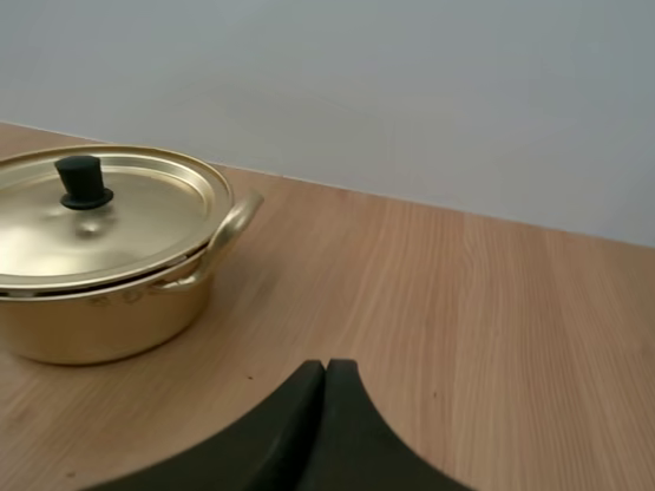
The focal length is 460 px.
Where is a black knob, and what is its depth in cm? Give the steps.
Location: (79, 172)
Opposite edges: (80, 156), (88, 209)
Size in the image = sqrt((88 - 80)^2 + (209 - 156)^2) = 54 px
Physical size ≈ 3.2 cm
Distance = focal length * physical size / size in the image = 460 * 3.2 / 54 = 27.3 cm
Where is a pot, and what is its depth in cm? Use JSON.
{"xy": [113, 241], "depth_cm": 25.0}
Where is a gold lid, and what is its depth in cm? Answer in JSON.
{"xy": [61, 244], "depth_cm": 24.1}
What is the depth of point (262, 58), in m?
0.437
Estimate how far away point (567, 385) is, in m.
0.300
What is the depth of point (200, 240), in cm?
25.6
